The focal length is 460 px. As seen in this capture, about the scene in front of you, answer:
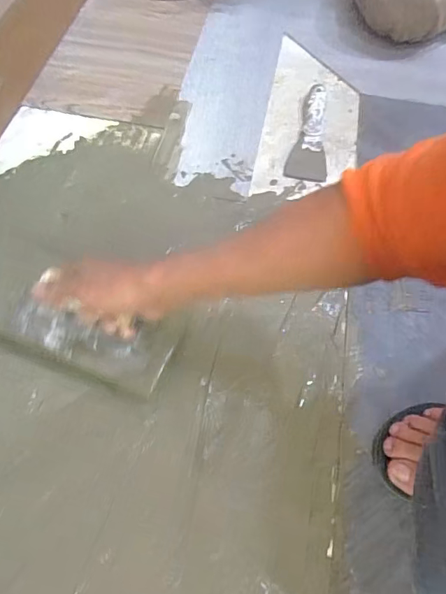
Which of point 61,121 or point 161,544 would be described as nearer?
point 161,544

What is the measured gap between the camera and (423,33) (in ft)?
2.642

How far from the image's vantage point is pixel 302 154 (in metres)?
0.702

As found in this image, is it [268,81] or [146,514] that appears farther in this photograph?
[268,81]

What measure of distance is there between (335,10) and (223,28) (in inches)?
9.83

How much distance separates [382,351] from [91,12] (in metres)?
0.865

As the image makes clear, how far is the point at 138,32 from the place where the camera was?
87.1 centimetres

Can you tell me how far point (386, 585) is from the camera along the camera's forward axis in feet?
1.453

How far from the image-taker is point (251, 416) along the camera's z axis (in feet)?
1.715

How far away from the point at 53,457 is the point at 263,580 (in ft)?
0.791

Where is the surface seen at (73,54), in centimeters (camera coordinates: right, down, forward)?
(-27.3, -44.5, 82.1)

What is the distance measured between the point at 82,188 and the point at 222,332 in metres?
0.316

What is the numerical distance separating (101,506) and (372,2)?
0.862 metres

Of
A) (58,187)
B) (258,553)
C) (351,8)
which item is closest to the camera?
(258,553)

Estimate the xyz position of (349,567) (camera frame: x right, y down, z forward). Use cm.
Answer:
(11.9, 25.5, 45.1)

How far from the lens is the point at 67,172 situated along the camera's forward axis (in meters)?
0.690

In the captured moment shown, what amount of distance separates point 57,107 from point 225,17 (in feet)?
1.273

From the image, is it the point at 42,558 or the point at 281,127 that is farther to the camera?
the point at 281,127

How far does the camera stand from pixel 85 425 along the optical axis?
20.07 inches

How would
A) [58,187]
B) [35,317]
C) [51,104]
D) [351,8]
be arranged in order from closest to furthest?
[35,317] < [58,187] < [51,104] < [351,8]

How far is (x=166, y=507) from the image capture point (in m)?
0.479

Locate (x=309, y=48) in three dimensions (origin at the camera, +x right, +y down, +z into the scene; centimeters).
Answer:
(16.4, -47.2, 84.9)

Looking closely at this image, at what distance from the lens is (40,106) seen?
2.448ft
